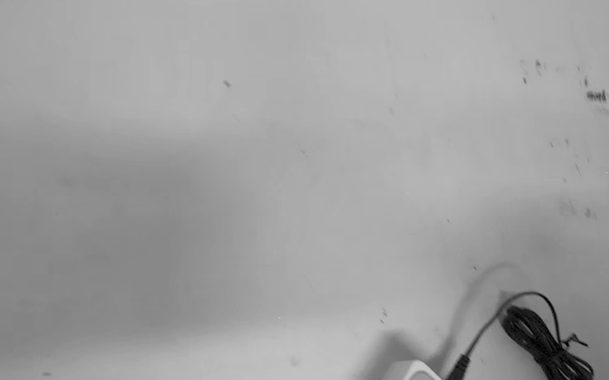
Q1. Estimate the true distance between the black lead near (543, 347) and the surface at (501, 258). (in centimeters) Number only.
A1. 5.6

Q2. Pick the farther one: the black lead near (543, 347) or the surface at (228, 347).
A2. black lead near (543, 347)

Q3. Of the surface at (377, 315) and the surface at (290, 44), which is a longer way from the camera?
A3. surface at (290, 44)

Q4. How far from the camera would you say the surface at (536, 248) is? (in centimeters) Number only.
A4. 29.2

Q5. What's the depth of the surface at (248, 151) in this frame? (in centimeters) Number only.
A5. 24.5

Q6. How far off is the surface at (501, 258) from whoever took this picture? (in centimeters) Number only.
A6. 27.8

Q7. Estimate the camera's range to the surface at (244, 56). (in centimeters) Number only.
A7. 26.9

